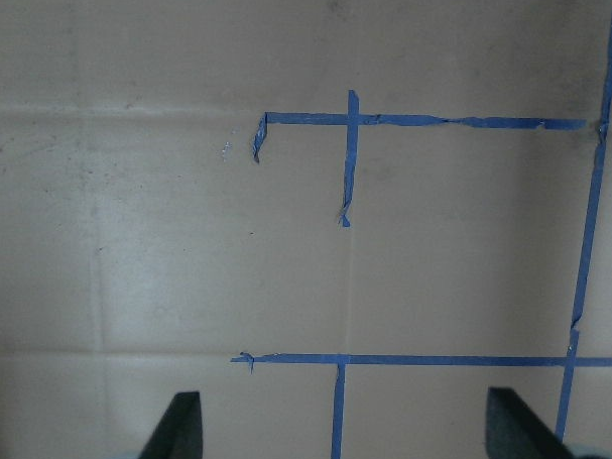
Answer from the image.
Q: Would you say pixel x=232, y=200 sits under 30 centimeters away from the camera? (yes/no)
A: no
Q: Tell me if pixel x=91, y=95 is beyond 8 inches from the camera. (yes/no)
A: yes
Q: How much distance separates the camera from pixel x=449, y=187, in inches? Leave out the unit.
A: 17.9
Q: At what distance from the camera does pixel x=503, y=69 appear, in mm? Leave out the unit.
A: 433
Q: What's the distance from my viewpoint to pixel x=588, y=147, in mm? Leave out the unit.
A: 449
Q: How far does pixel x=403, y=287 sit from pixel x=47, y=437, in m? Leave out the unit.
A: 0.410
